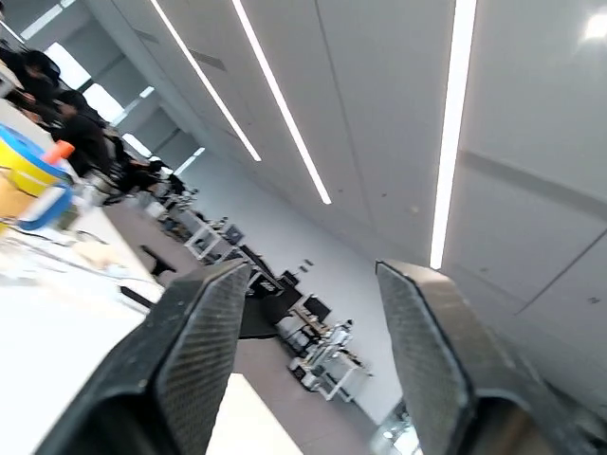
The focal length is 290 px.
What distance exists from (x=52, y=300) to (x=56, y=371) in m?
0.18

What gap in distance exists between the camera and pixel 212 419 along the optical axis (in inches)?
2.89

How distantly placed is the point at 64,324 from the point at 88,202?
0.42 m

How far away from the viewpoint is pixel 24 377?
0.35 m

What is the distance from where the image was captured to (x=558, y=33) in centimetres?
131.7

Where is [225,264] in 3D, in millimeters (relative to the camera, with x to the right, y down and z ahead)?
(-25, 5, 87)

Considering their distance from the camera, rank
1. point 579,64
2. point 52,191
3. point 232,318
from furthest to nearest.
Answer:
point 579,64
point 52,191
point 232,318

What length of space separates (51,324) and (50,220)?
0.17 metres

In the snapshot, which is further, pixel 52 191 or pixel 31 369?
pixel 52 191

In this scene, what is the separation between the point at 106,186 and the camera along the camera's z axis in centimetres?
78.0

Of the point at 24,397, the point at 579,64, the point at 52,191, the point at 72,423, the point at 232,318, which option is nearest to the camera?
the point at 72,423

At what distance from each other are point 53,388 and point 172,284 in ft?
1.48

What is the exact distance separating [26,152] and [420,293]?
52.7 cm

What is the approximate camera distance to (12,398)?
1.029 ft

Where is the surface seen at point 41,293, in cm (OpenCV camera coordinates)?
(-47.4, 8.0, 50.6)

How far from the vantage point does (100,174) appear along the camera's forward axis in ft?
2.52

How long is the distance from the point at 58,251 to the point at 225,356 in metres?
0.81

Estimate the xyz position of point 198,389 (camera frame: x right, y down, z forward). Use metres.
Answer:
(-0.025, 0.032, 0.066)

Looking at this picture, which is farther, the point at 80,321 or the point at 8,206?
the point at 80,321

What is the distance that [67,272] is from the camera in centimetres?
62.9

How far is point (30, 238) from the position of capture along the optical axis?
620 millimetres

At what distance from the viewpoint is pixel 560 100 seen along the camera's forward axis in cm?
151.9
